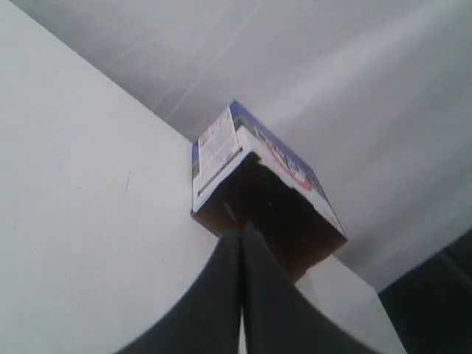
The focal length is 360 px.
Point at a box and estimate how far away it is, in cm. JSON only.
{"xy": [259, 191], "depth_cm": 54.2}
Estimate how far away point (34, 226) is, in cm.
33.8
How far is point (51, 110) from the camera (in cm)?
49.5
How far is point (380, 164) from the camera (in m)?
0.878
